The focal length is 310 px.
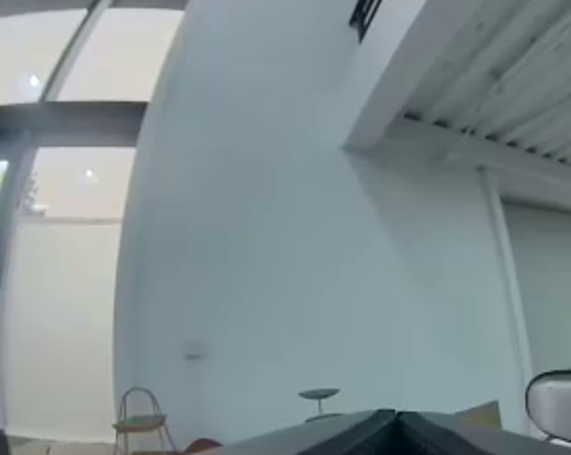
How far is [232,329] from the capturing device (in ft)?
4.88

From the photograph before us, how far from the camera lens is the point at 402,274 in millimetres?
1698

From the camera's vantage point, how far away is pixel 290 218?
1726 millimetres

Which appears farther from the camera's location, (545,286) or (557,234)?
(557,234)

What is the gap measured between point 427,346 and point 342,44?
230.1 centimetres

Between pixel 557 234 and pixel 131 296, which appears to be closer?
pixel 131 296

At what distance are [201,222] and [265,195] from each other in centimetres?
36.1

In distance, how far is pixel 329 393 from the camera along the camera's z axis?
3.774 ft

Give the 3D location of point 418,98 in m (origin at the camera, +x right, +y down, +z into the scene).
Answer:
(0.821, -0.875, 1.857)

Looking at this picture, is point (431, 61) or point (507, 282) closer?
point (431, 61)

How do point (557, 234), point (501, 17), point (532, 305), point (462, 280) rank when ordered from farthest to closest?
point (557, 234), point (532, 305), point (462, 280), point (501, 17)

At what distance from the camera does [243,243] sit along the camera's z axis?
164.1cm

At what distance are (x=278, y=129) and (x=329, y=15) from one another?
134.9cm

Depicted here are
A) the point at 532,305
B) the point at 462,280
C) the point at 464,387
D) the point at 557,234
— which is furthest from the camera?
the point at 557,234

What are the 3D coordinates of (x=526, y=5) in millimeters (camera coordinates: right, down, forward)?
(1069, -1164, 1070)

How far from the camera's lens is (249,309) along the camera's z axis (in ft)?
5.02

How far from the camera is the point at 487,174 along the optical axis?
2073 millimetres

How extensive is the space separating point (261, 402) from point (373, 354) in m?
0.61

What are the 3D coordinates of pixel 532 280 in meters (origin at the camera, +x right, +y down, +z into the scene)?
(2.028, 0.423, 2.028)

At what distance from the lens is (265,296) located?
1561 mm

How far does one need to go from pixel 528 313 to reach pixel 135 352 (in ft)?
8.74

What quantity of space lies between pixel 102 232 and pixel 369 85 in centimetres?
172.8

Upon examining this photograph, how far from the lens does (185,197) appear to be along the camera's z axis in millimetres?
1688
